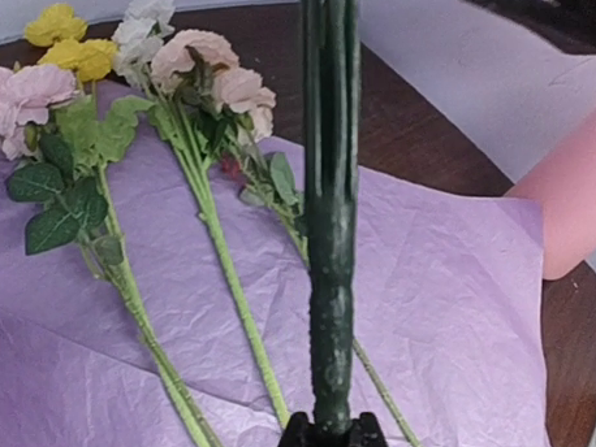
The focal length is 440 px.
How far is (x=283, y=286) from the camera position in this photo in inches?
13.06

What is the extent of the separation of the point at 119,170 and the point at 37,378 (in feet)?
0.595

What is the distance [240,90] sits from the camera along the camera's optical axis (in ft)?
1.189

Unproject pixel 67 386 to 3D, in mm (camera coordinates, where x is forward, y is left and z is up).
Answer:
(229, 140, -99)

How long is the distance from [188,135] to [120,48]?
0.136 m

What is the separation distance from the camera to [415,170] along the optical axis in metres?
0.483

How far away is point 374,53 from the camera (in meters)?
0.632

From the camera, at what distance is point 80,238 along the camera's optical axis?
0.860 ft

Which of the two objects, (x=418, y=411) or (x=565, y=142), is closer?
(x=418, y=411)

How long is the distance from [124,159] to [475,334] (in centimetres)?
33.9

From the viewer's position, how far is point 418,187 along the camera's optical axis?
1.519ft

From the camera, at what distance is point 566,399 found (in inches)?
14.00

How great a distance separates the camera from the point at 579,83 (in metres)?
0.485

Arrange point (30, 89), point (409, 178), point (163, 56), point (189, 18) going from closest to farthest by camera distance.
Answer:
point (30, 89)
point (163, 56)
point (409, 178)
point (189, 18)

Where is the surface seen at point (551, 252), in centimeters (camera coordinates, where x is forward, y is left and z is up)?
(40.9, -26.6, -3.3)

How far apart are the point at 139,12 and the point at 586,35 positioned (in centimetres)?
44.8

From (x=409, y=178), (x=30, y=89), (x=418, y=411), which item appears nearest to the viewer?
(x=30, y=89)

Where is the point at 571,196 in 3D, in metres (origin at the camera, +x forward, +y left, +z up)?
(0.373, -0.269, 0.024)

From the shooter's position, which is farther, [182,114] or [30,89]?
[182,114]

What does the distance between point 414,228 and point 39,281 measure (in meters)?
0.332

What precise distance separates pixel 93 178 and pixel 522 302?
0.396 metres

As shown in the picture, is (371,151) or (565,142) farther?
(371,151)

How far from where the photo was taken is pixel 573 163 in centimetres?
36.7
